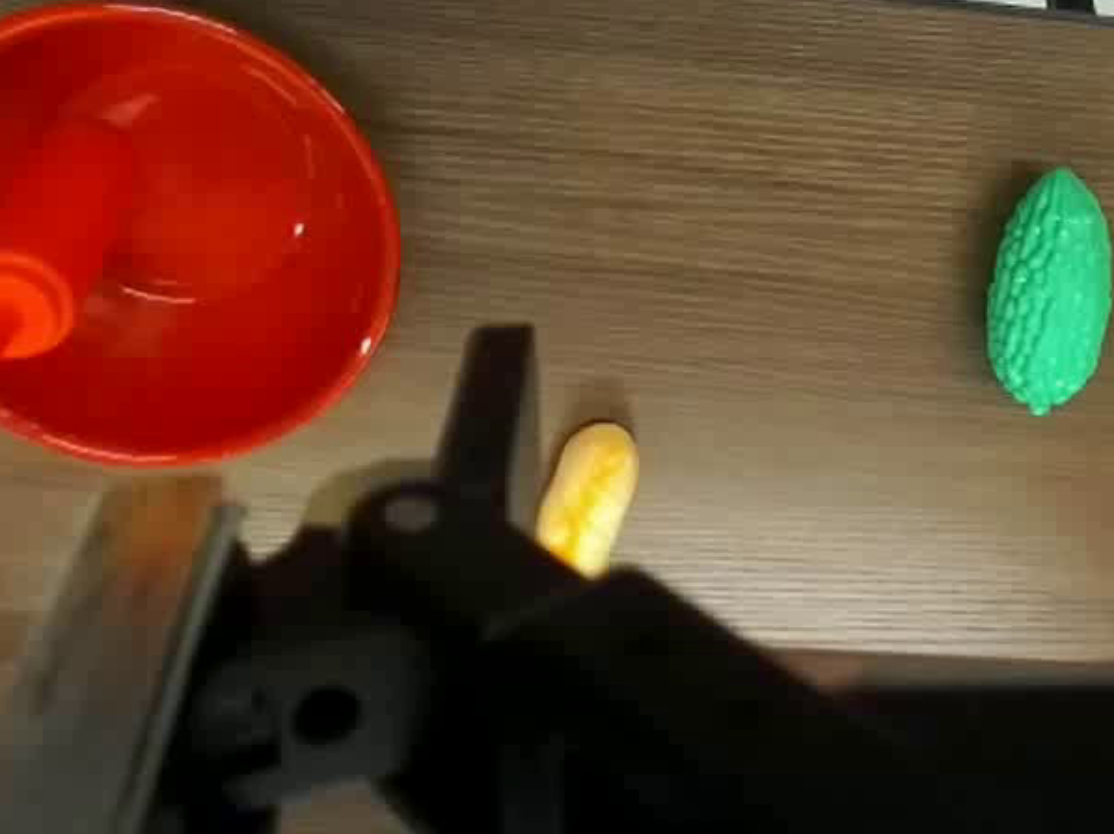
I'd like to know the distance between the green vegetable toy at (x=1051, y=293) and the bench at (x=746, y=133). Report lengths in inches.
That's roughly 5.0 inches.

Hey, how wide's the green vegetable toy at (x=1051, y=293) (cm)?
Just about 4.5 centimeters.

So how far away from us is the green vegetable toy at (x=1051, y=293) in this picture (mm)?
About 503 millimeters from the camera.

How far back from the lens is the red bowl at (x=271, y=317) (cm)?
Roughly 49.4 centimeters.

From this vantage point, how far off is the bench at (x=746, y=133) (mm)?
Depth: 495 millimeters.

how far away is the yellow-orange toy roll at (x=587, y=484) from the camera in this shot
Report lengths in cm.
About 52.2 centimeters from the camera.

